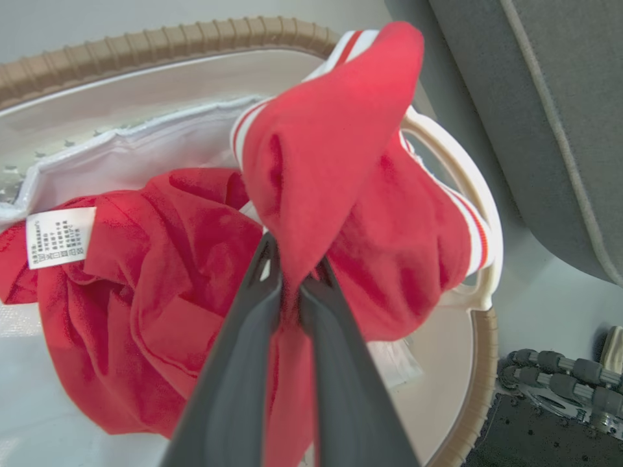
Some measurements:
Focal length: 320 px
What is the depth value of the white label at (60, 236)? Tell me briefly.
Around 5.9 in.
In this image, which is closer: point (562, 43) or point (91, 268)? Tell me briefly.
Pretty sure it's point (91, 268).
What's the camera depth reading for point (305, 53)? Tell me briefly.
Its depth is about 5.9 in.
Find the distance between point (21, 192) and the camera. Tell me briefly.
The depth is 4.9 in.
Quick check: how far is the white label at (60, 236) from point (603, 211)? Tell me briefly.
Somewhere around 17.0 in.
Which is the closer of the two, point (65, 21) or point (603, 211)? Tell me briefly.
Point (65, 21) is the nearer one.
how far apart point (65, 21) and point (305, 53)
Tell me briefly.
About 8.3 in apart.
